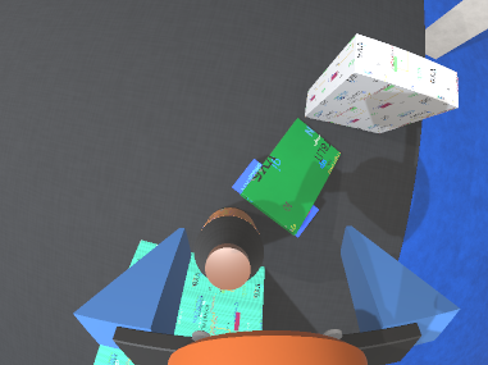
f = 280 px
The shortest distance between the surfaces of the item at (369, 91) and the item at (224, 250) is 13.3 cm.
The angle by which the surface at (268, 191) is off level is 24°.
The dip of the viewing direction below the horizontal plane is 88°.
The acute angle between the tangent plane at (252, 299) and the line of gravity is 38°.
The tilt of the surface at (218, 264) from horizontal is 0°.
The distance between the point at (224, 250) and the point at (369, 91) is 16.7 cm.
